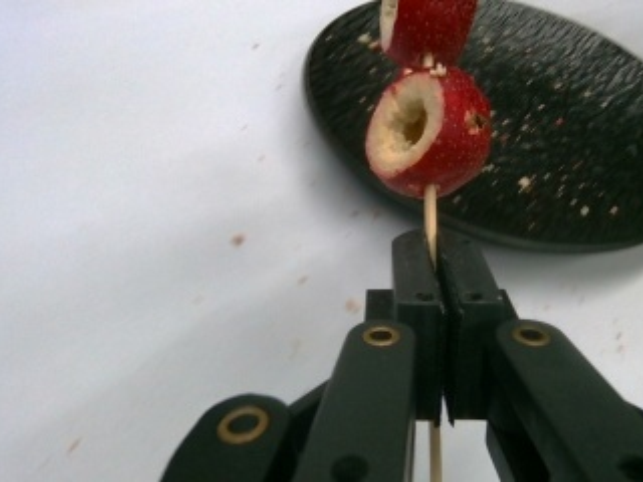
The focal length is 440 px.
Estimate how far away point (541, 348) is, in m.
0.07
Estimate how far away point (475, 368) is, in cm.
7.7
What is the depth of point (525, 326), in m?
0.07
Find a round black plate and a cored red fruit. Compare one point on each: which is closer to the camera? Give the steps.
Round black plate: at (591, 183), depth ≈ 20.6 cm
Cored red fruit: at (429, 135), depth ≈ 8.4 cm
Comparison: 8.4 < 20.6
Closer: cored red fruit
